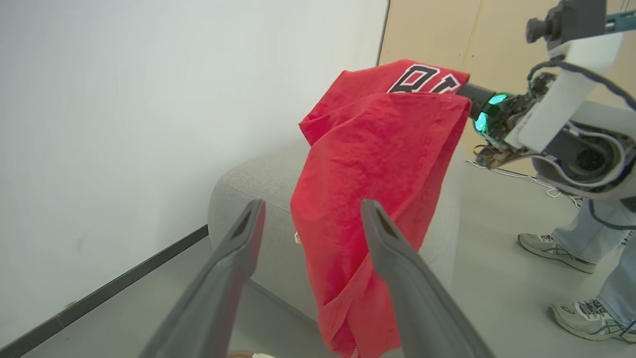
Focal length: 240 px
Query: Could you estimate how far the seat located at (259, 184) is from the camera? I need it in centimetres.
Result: approx. 53.8 centimetres
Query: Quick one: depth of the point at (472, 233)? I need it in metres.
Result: approx. 1.013 metres
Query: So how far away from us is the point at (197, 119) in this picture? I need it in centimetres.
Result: approx. 68.7 centimetres
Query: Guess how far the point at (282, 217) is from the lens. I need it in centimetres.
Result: approx. 48.3 centimetres
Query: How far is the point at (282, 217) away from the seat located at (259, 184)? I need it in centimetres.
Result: approx. 10.2 centimetres
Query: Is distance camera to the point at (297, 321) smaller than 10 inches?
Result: no
